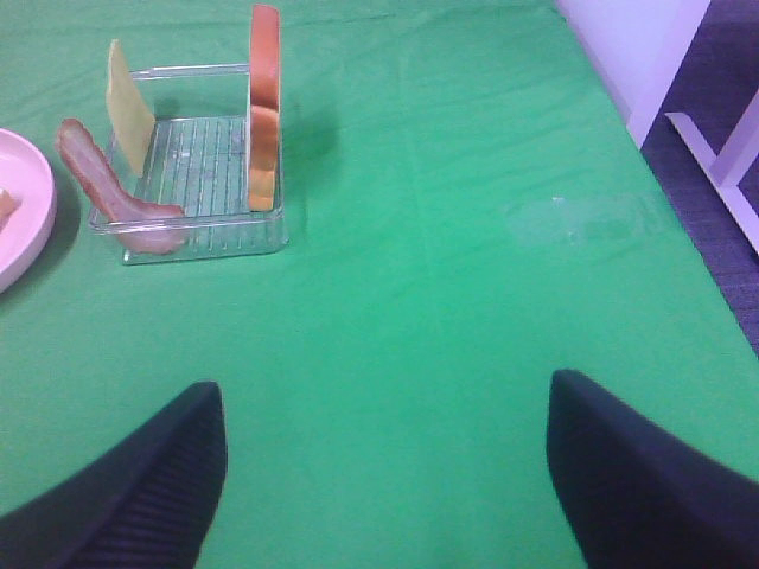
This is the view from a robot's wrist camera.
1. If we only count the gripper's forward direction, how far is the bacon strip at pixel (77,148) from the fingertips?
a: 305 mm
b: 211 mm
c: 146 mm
a
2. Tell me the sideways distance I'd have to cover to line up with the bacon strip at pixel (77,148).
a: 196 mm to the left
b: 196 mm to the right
a
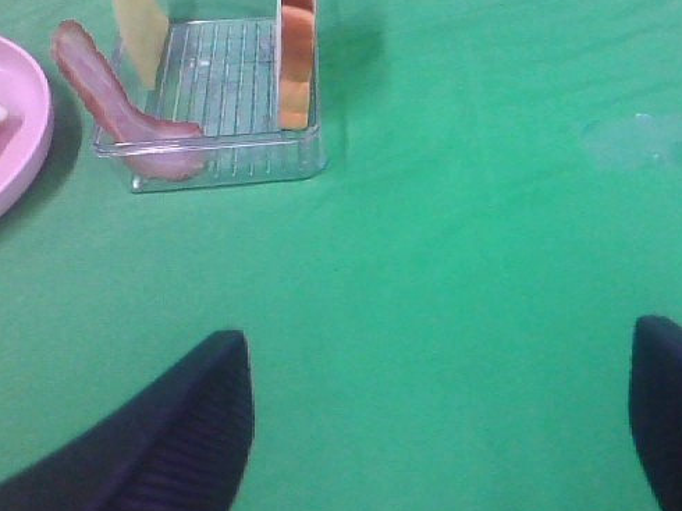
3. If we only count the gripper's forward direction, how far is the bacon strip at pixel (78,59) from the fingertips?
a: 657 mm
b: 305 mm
b
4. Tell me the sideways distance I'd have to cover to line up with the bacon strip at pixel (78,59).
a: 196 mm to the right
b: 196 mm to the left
b
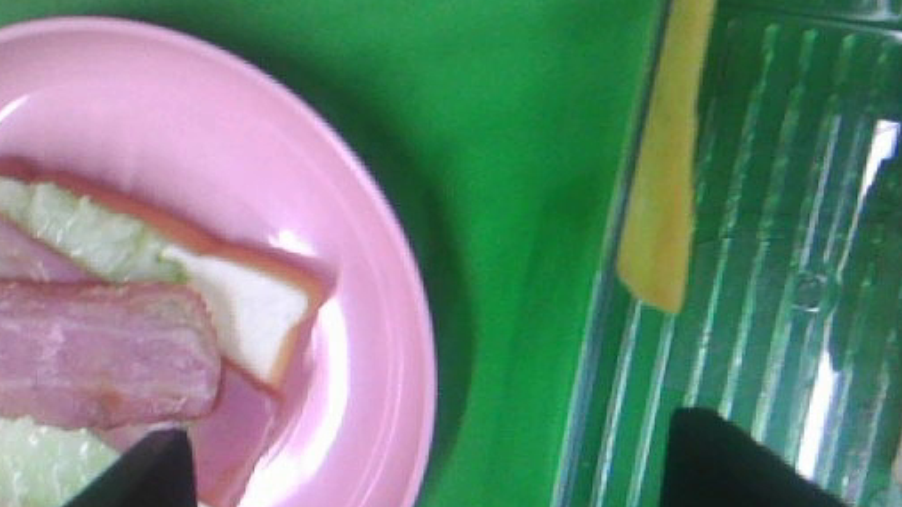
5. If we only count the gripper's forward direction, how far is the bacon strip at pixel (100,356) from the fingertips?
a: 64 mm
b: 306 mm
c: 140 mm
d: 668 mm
c
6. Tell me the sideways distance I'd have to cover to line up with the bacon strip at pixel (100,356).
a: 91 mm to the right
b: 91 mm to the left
b
